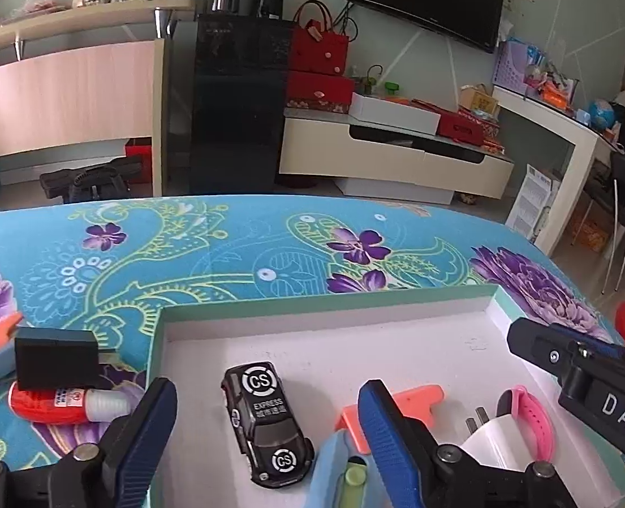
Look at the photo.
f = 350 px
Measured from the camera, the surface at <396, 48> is 1.5 meters away.
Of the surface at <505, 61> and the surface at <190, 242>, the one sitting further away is the surface at <505, 61>.
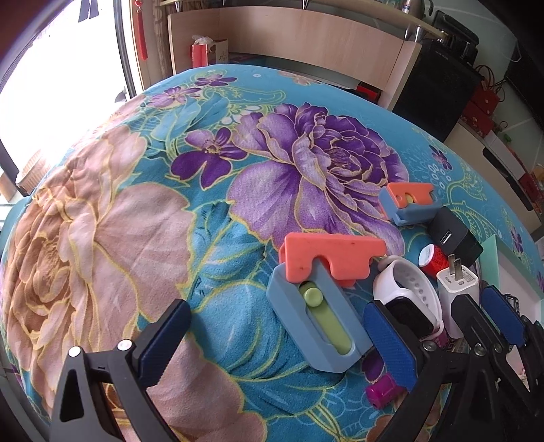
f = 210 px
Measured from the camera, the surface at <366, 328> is 0.1 meters away.
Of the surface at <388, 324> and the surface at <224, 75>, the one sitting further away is the surface at <224, 75>.
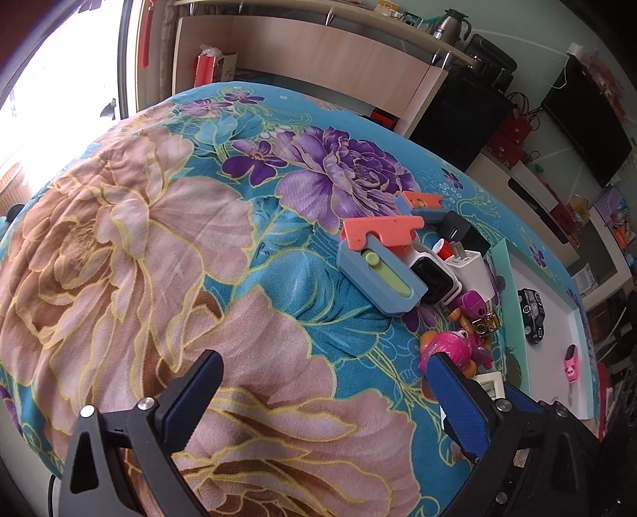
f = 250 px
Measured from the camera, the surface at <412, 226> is 0.2 meters away.
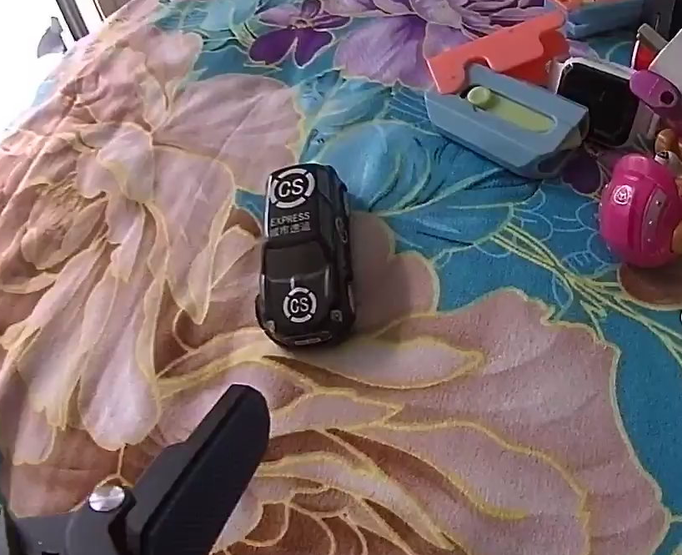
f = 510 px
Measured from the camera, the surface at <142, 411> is 0.2 meters away.
